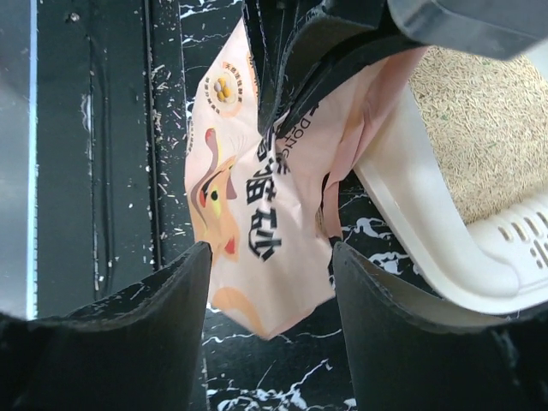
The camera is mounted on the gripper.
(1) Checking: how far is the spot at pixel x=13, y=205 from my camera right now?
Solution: around 13.8in
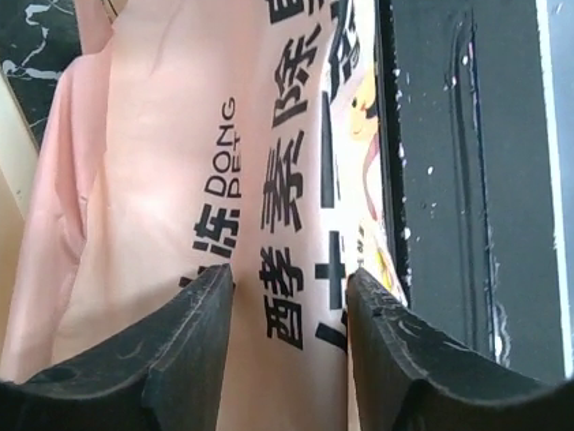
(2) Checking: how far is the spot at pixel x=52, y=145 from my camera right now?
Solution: around 6.3in
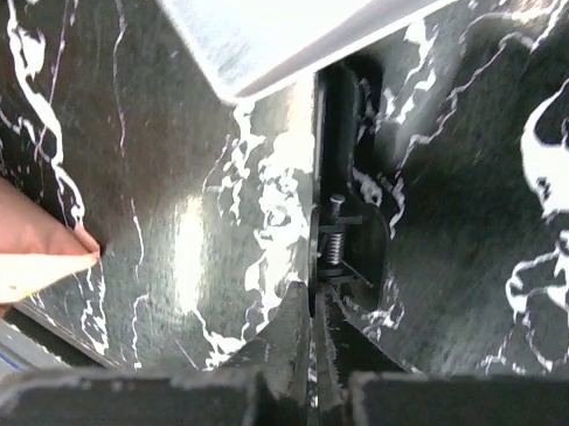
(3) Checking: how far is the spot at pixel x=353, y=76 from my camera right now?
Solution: around 5.1in
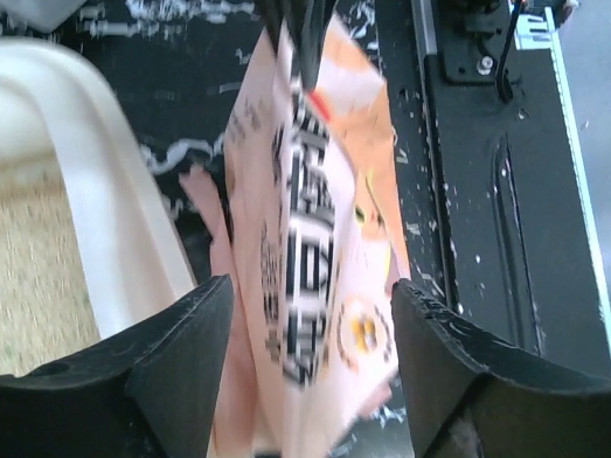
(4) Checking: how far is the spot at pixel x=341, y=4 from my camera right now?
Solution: around 16.1in
